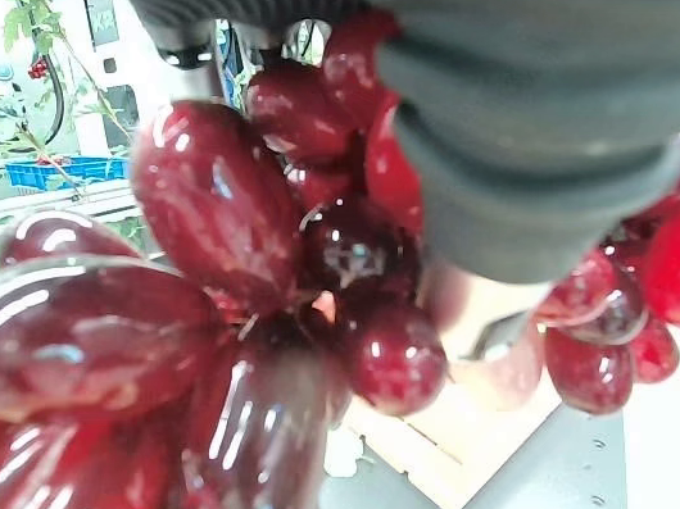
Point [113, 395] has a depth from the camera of 0.06 m.
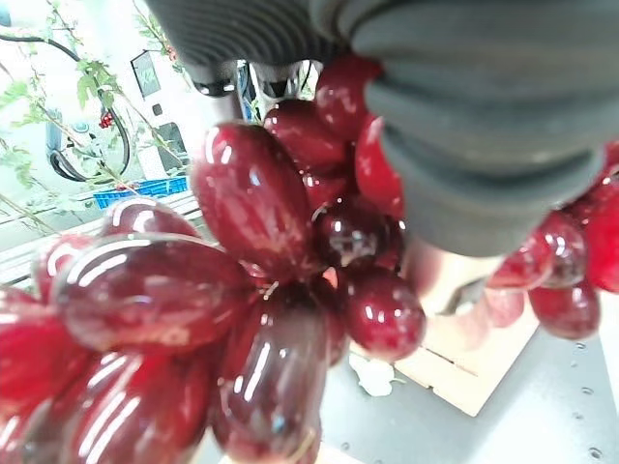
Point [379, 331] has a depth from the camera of 0.07 m.
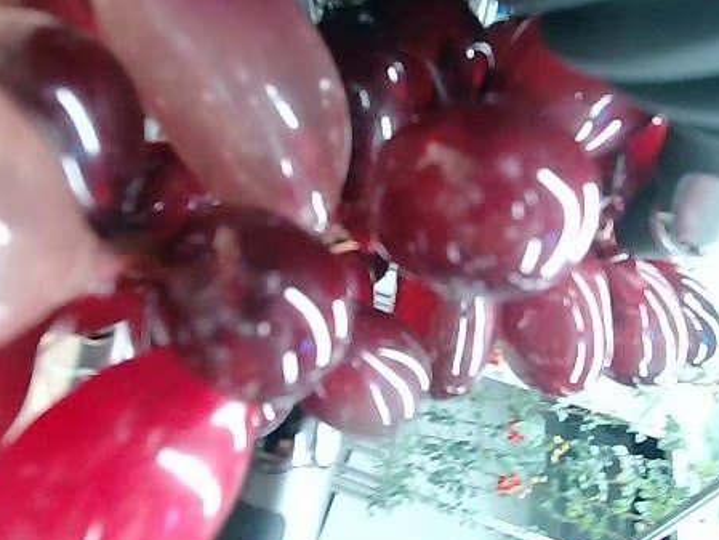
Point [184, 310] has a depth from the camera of 0.07 m.
